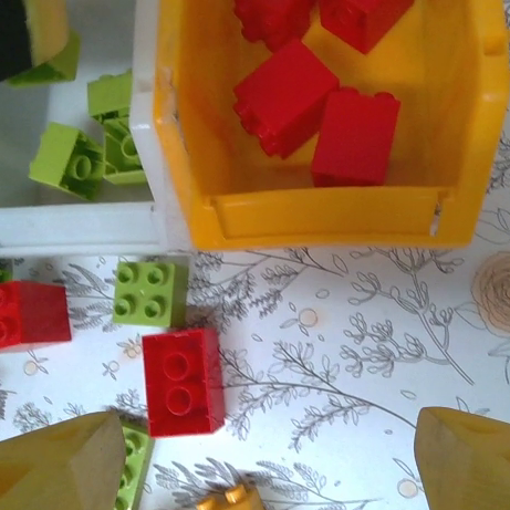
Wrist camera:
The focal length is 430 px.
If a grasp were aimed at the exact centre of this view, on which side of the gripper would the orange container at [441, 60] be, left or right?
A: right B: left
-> A
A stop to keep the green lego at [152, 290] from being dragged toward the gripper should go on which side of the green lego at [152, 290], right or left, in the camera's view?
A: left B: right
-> B
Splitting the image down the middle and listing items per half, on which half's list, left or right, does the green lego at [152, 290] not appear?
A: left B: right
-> B
